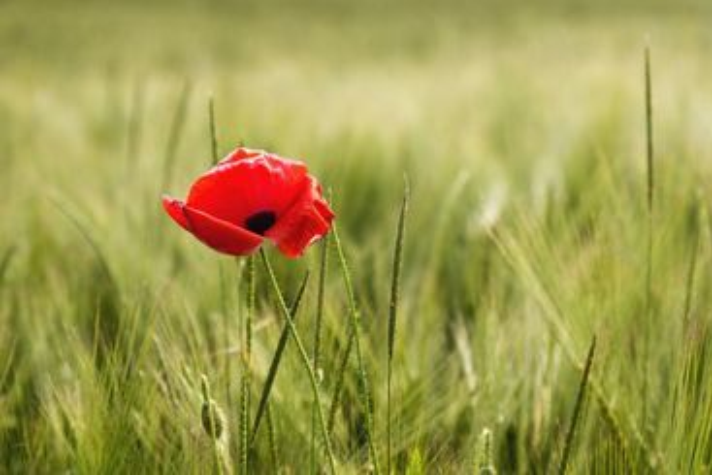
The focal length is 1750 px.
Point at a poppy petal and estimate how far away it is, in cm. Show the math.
Location: (247, 187)
Opposite edges: (187, 198), (307, 175)
Apparent size = √((307 - 187)² + (198 - 175)²) = 122 px
Physical size ≈ 5.3 cm
Distance = focal length · physical size / apparent size = 1750 · 5.3 / 122 = 76.0 cm
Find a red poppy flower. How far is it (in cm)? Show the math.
Location: (253, 204)
Opposite edges: (161, 202), (328, 206)
Apparent size = √((328 - 161)² + (206 - 202)²) = 167 px
Physical size ≈ 7.2 cm
Distance = focal length · physical size / apparent size = 1750 · 7.2 / 167 = 75.4 cm
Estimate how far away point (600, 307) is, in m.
0.971
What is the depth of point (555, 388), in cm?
97.5
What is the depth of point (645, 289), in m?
1.006
